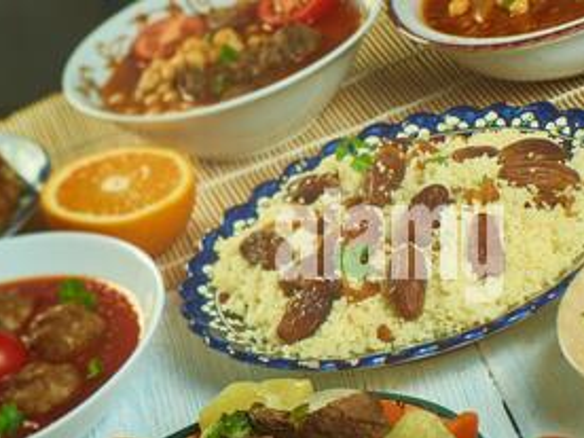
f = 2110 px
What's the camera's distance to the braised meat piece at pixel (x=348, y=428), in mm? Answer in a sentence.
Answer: The z-distance from the camera to the braised meat piece at pixel (x=348, y=428) is 928 mm.
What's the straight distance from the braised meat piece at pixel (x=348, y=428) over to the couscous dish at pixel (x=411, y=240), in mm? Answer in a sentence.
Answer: The vector from the braised meat piece at pixel (x=348, y=428) to the couscous dish at pixel (x=411, y=240) has a length of 133 mm.
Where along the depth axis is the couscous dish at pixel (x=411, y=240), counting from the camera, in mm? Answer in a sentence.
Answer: From the lens, the couscous dish at pixel (x=411, y=240) is about 1026 mm away.
